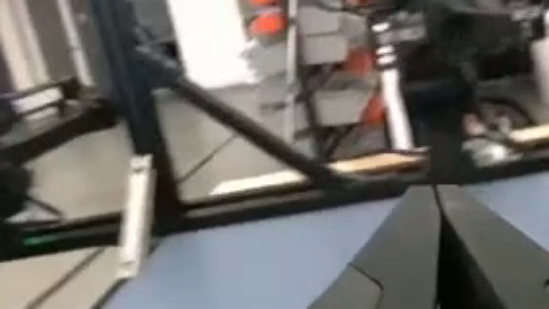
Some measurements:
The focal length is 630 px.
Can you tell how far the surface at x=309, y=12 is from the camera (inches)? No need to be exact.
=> 96 in
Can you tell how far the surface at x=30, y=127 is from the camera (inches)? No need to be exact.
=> 34 in
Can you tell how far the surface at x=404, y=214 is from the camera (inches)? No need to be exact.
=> 4 in
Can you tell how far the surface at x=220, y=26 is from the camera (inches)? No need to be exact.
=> 164 in
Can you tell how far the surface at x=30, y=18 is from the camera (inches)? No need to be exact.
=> 167 in
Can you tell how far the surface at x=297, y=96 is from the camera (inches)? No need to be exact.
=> 99 in
